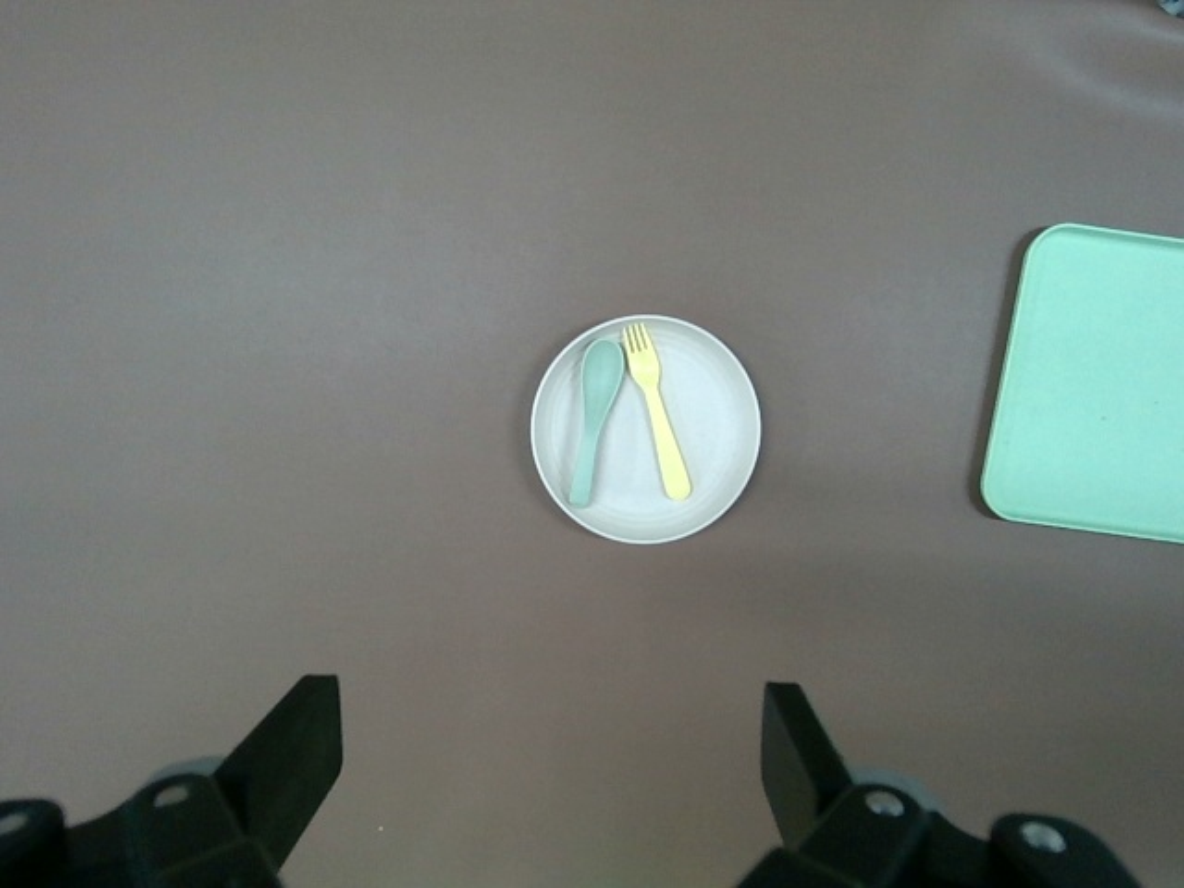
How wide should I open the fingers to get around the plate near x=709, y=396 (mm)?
The plate near x=709, y=396: about 201 mm.
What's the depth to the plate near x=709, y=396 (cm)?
63.9 cm or so.
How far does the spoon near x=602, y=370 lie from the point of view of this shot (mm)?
I'd say 623 mm.
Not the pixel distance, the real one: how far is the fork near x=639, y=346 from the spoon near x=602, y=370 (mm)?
Close to 39 mm.
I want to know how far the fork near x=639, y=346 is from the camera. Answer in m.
0.627 m from the camera.
